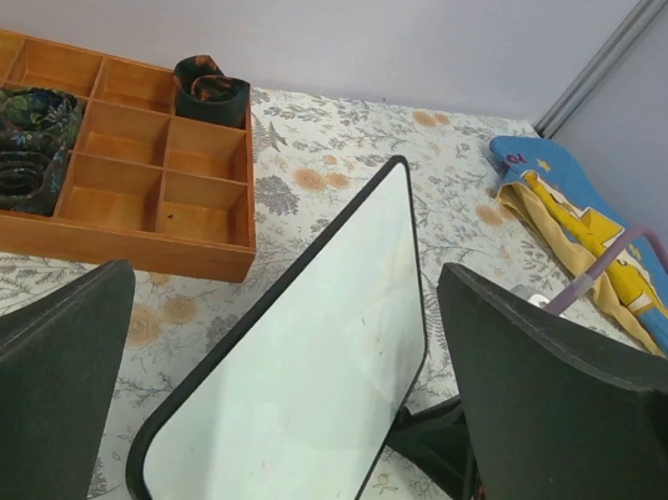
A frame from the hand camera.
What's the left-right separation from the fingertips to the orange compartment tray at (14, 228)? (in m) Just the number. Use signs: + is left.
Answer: 0.227
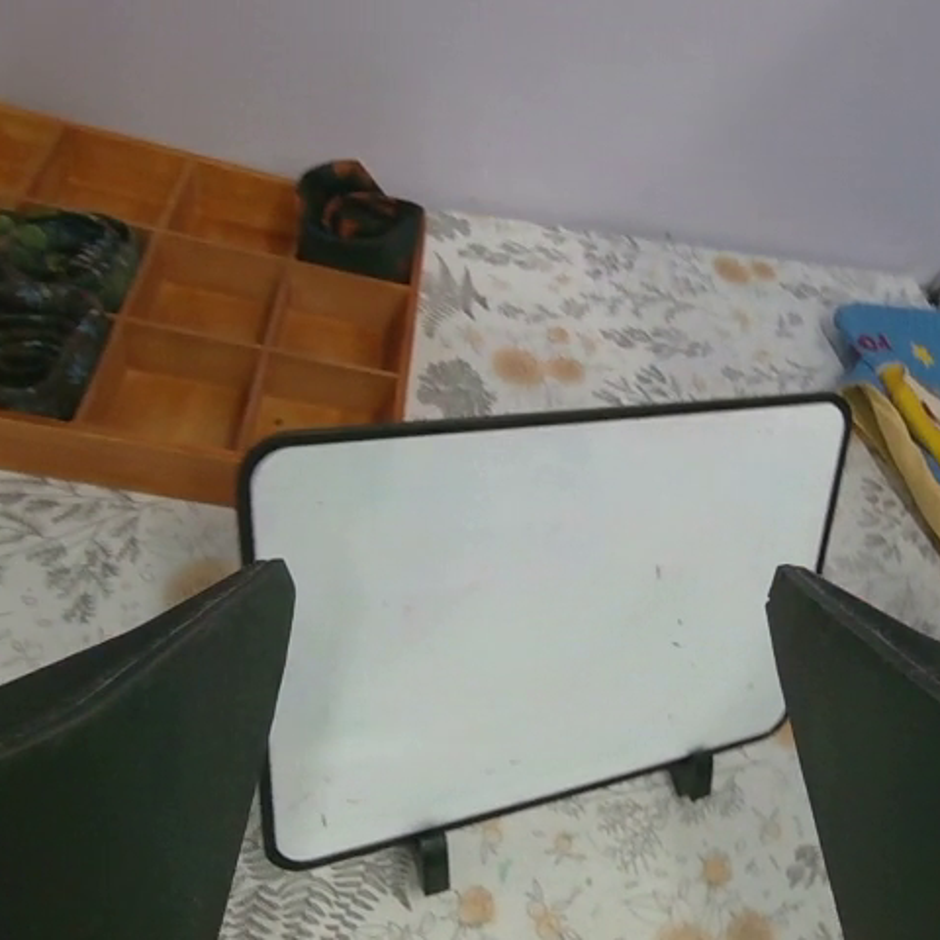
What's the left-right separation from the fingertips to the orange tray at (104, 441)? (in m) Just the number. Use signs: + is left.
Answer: 0.234
